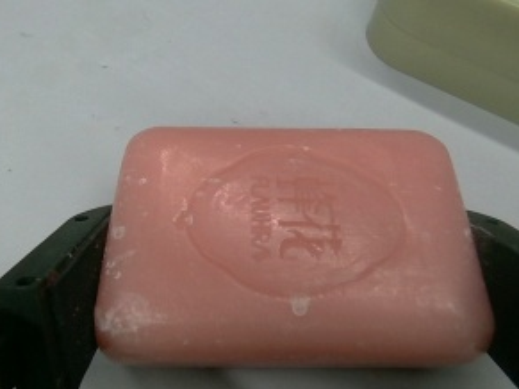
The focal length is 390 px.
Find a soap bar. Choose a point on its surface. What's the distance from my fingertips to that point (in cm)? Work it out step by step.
Where the fingertips would meet: pixel (277, 236), depth ≈ 11.2 cm
Soap bar: pixel (291, 257), depth ≈ 7.0 cm
Ahead = object depth − fingertip depth = 7.0 − 11.2 = -4.2 cm
Right of the fingertips ≈ -0.1 cm
Down from the fingertips ≈ 0.1 cm
Total distance = √(ahead² + right² + down²) = √((-4.2)² + (-0.1)² + 0.1²) = 4.2 cm
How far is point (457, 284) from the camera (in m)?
0.069
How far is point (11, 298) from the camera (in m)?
0.060
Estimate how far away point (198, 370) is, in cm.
9.3
